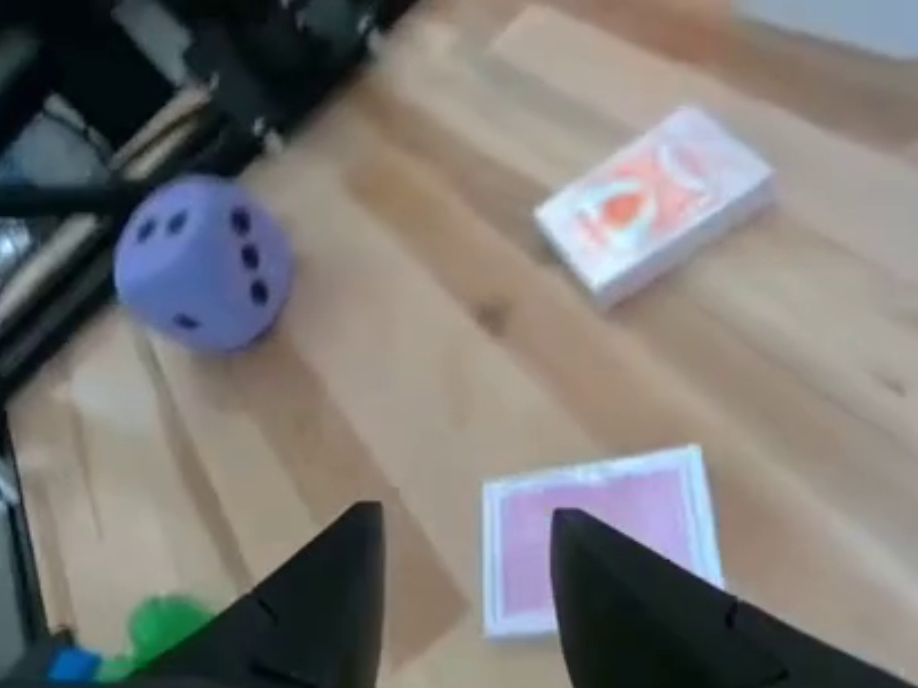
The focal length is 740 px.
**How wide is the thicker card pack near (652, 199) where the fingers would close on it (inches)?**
3.7

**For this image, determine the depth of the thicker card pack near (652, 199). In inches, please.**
13.5

